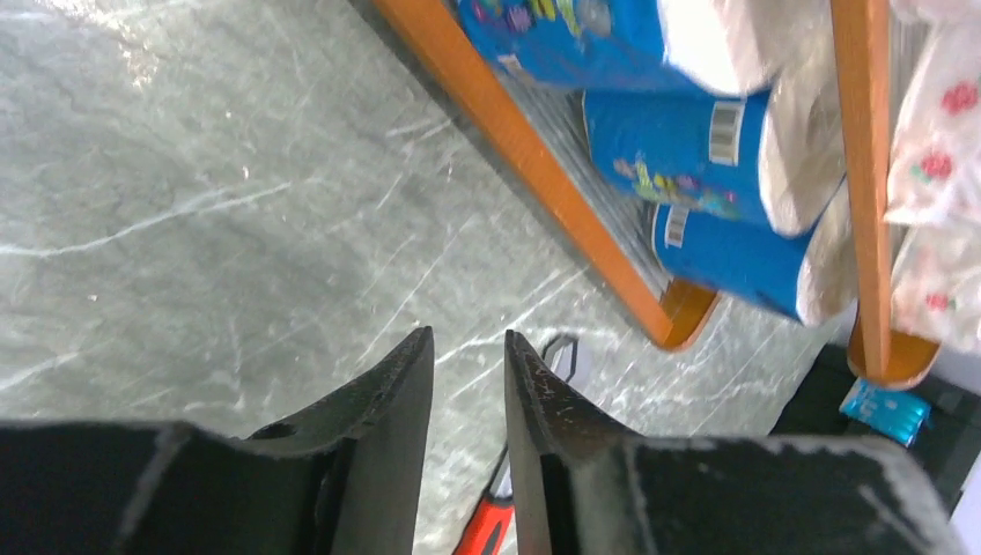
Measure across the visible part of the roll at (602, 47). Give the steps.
Actual size ≈ 12.4 cm
Opposite edges: (476, 47), (796, 47)
Size in pixels = 796 - 476 = 320 px
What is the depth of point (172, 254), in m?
0.190
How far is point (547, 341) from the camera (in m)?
0.347
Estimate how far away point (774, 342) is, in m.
0.638
